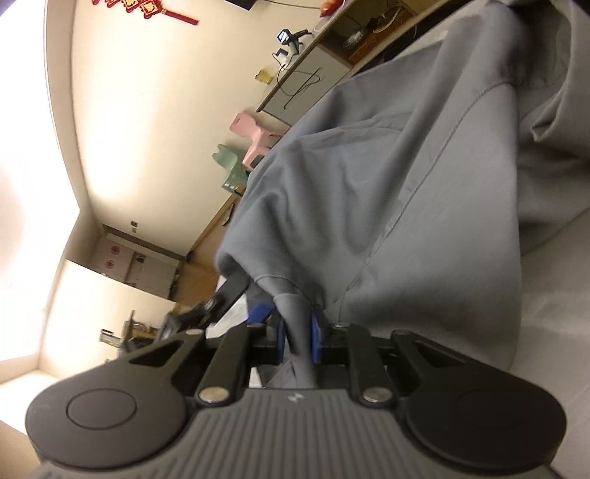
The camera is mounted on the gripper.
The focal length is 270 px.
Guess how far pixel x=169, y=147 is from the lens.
2.68m
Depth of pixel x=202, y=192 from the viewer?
3.43m
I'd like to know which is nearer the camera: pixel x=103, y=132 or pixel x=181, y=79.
pixel x=181, y=79
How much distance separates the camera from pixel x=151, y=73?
1.77m
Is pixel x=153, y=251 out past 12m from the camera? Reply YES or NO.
NO
